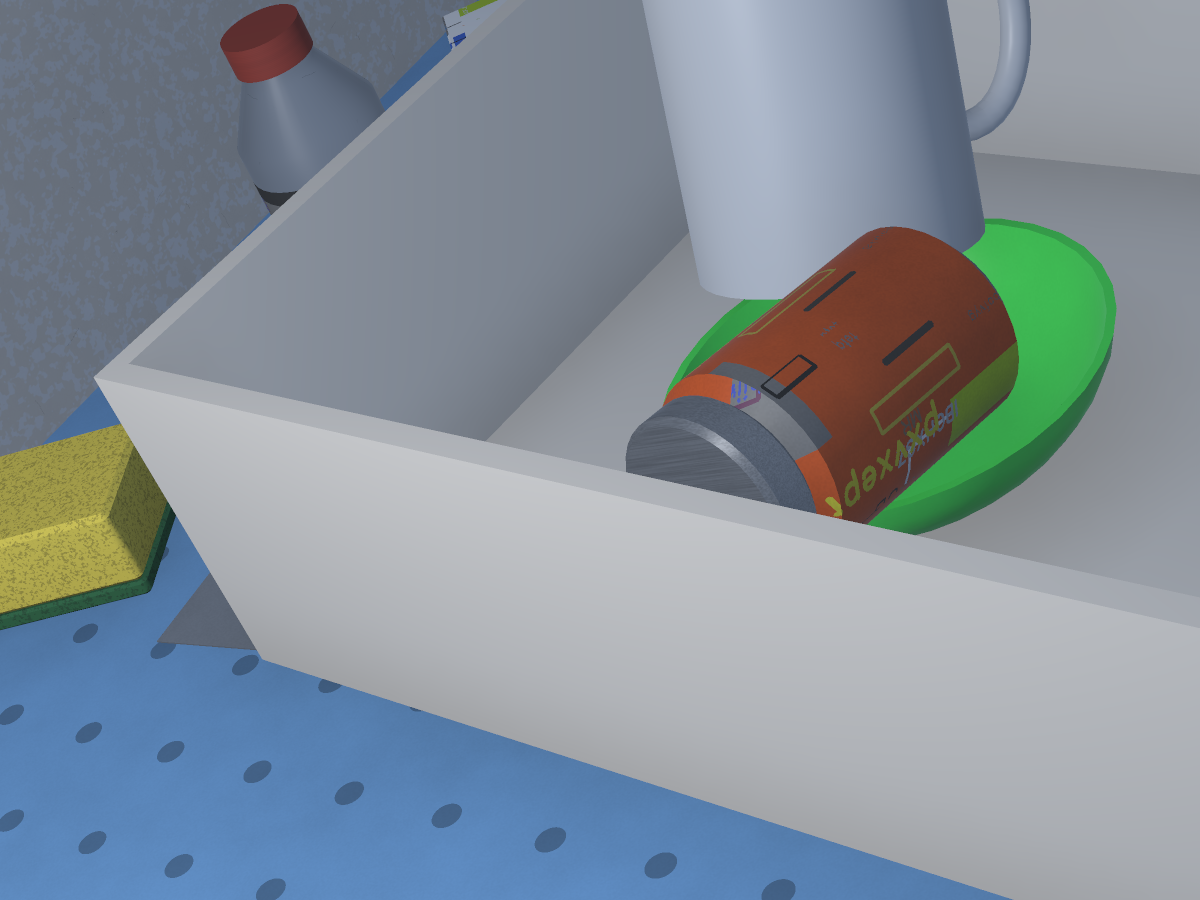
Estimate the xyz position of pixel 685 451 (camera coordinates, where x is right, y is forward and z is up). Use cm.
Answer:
(2.3, 75.5, 0.0)

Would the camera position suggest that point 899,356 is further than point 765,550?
Yes

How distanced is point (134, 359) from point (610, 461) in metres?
0.166

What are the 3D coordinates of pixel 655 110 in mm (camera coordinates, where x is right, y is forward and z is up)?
(20, 1010, 121)

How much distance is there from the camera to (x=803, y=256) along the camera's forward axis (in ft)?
2.783

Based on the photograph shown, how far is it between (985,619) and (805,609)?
2.36 inches

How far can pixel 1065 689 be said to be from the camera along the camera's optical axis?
25.27 inches

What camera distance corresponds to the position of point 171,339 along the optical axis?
0.871 m

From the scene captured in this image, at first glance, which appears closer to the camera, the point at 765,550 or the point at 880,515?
the point at 765,550

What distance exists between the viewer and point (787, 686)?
0.721 meters

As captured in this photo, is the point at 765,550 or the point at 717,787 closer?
the point at 765,550

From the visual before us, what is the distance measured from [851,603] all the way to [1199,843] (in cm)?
9.7

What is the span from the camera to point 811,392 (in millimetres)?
756

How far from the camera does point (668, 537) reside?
70.9 cm

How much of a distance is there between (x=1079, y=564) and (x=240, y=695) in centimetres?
28.0

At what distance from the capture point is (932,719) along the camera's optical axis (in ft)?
2.254

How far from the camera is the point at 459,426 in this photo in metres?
0.964
